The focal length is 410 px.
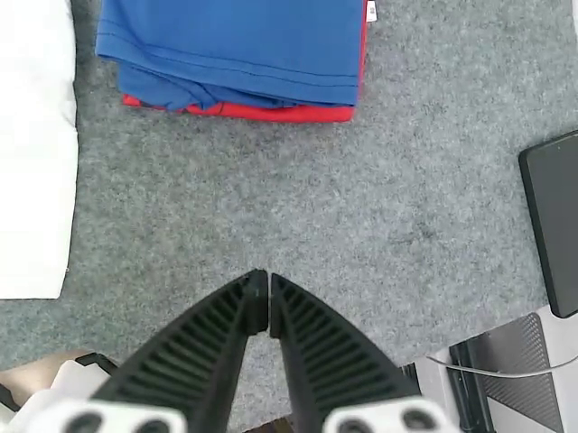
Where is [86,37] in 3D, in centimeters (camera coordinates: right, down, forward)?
(-12.7, -10.8, 24.6)

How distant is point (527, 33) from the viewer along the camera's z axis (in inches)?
14.09

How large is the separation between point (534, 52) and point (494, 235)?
0.546ft

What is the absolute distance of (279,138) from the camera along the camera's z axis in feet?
0.949

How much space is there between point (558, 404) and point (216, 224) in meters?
0.861

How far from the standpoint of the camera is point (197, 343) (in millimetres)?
97

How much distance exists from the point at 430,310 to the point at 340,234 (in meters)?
0.105

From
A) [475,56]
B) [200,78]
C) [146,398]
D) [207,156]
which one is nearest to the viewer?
[146,398]

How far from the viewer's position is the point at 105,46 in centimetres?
21.5

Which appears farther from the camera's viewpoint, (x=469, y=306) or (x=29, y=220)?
(x=469, y=306)

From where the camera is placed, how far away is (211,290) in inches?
10.97

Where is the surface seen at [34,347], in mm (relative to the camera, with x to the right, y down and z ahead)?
(-157, 78, 244)

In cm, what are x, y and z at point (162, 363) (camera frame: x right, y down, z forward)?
(-3.0, 3.2, 8.9)

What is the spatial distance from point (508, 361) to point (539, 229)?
0.697 m

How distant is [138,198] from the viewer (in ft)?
0.854

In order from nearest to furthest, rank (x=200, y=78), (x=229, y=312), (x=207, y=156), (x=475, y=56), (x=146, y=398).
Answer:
(x=146, y=398) < (x=229, y=312) < (x=200, y=78) < (x=207, y=156) < (x=475, y=56)

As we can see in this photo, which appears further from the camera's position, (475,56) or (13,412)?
(475,56)

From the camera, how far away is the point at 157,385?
0.271 feet

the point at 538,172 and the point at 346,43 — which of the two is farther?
the point at 538,172

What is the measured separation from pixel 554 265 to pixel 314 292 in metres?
0.227

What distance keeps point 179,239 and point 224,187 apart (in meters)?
0.046

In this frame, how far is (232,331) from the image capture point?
10.3 centimetres

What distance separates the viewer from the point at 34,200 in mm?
241
